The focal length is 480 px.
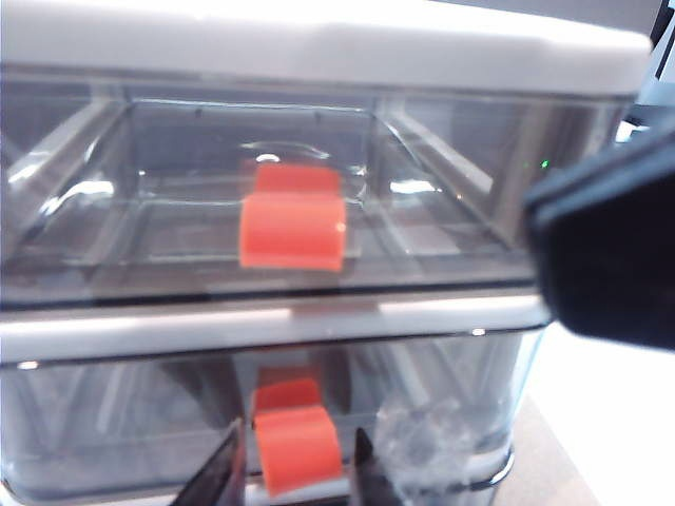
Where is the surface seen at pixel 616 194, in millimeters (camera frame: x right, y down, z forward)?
(23, -5, 42)

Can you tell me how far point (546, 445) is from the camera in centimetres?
21.0

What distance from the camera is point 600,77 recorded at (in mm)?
111

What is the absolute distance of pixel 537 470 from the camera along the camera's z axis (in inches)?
7.80

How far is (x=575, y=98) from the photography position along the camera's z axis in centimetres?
11.2

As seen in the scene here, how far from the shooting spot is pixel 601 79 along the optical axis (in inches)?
4.37

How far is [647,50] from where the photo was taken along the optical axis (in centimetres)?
11.1

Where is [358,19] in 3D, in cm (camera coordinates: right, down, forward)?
(0.2, -4.4, 9.0)

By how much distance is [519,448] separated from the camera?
207 mm

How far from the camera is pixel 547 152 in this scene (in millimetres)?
119

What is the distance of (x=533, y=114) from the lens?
11.1 centimetres
